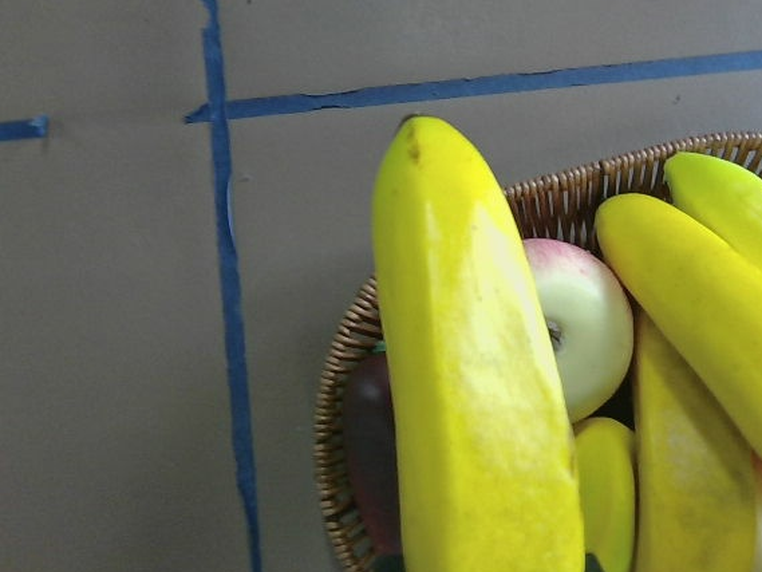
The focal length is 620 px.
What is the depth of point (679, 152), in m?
0.277
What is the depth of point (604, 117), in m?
0.329
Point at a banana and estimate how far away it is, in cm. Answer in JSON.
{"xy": [489, 498], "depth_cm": 12.1}
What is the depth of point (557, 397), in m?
0.134
